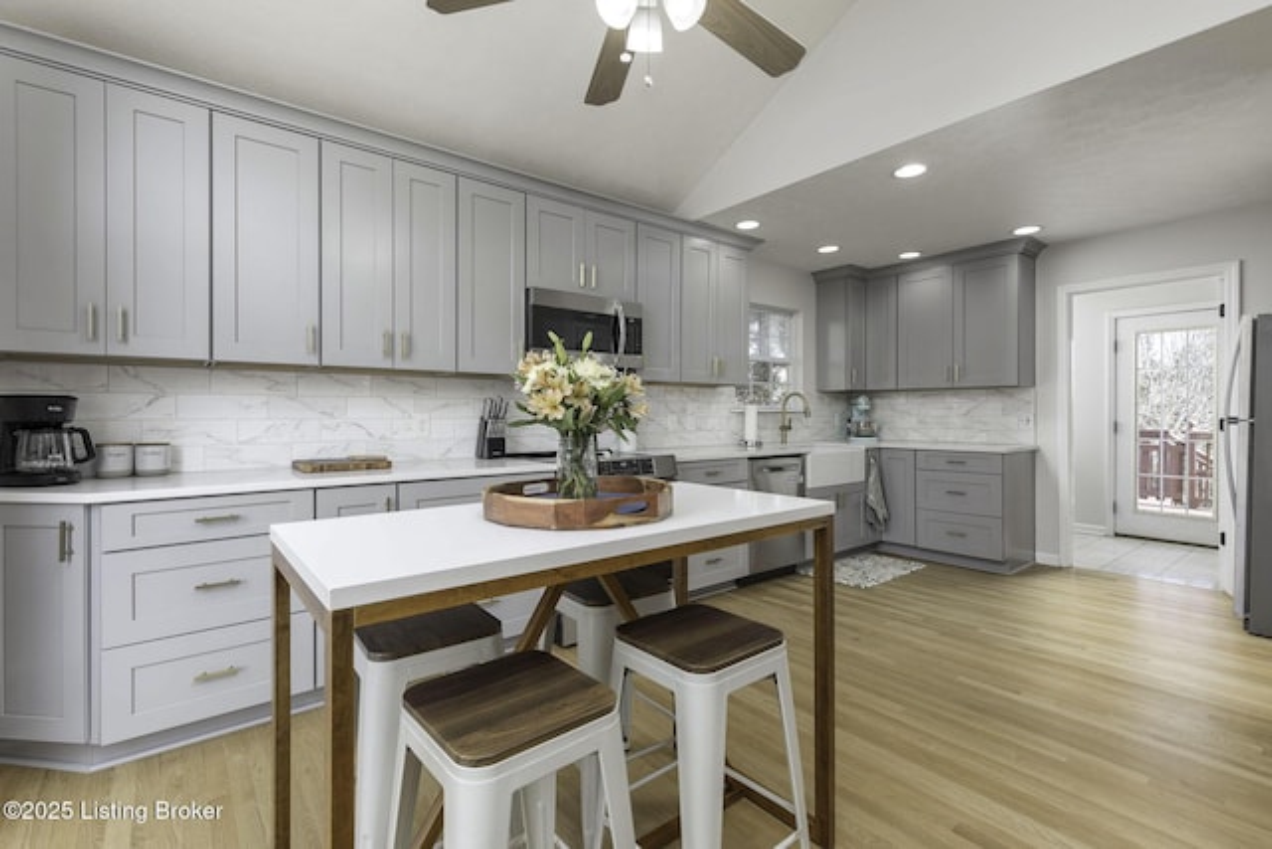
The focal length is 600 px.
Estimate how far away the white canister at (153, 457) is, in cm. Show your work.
Edges: (133, 459), (173, 459)
Actual size: about 15.9 cm
Size in pixels = 173 - 133 = 40 px
Depth = focal length * actual size / size in pixels = 600 * 15.9 / 40 = 238.5 cm
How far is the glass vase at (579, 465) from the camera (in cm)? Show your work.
Edges: (578, 433), (575, 498)
Actual size: about 15.4 cm
Size in pixels = sqrt((578 - 575)^2 + (498 - 433)^2) = 65 px
Depth = focal length * actual size / size in pixels = 600 * 15.4 / 65 = 142.2 cm
